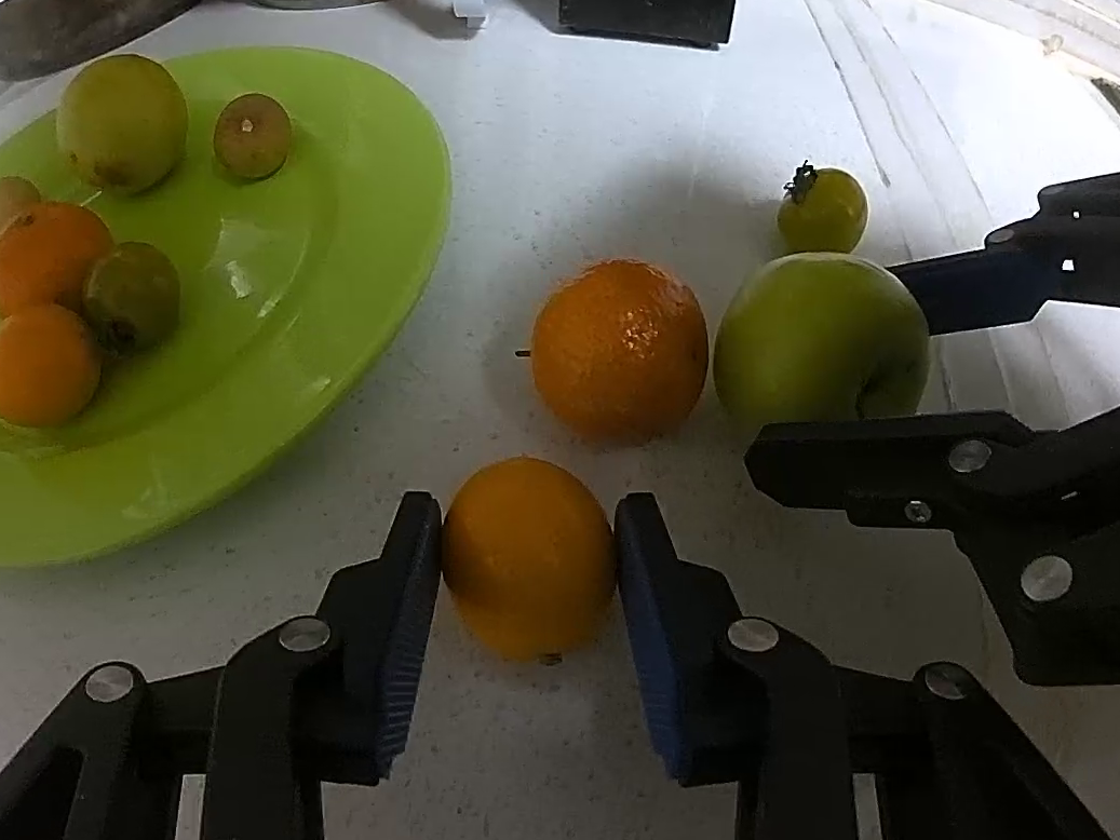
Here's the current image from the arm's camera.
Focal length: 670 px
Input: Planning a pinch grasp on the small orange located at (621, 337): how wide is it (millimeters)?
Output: The small orange located at (621, 337): about 38 mm.
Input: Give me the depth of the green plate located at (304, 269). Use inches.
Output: Its depth is about 7 in.
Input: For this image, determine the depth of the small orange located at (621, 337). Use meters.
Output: About 0.13 m.
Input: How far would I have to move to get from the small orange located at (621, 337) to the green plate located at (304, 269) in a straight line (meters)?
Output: About 0.10 m apart.
